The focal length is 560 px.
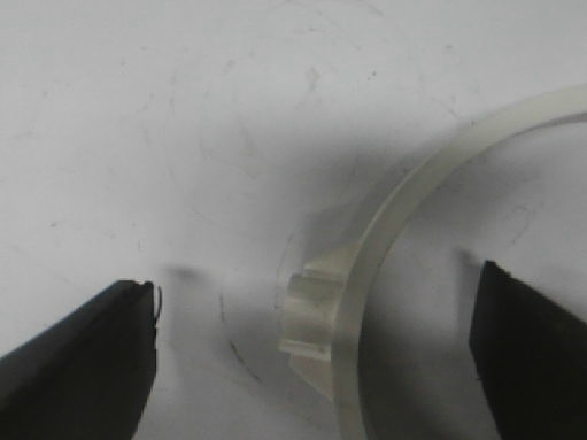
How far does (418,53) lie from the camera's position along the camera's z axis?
137mm

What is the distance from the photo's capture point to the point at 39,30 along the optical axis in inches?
5.83

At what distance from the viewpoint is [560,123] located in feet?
0.436

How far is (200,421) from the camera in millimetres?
145

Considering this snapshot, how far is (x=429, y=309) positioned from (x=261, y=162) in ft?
0.181

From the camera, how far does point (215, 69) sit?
0.143 meters

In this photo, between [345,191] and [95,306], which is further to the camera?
[345,191]

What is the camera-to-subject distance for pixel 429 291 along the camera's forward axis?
13.8cm

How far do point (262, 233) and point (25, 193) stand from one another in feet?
0.205

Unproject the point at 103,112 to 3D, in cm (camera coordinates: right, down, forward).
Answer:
(-4.9, -2.8, 14.6)

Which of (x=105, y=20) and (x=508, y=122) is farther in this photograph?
(x=105, y=20)

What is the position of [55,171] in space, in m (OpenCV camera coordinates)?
(-0.061, -0.013, 0.148)

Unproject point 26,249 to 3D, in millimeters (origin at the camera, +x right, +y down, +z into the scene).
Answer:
(-68, 7, 149)

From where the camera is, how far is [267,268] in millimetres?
142

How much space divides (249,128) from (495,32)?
6.5 centimetres

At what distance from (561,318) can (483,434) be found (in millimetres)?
56

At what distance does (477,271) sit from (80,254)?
9.9cm

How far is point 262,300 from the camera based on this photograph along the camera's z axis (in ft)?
0.468

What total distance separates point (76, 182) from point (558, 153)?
0.396 ft

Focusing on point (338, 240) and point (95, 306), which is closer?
point (95, 306)

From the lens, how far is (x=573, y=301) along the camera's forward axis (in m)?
0.134
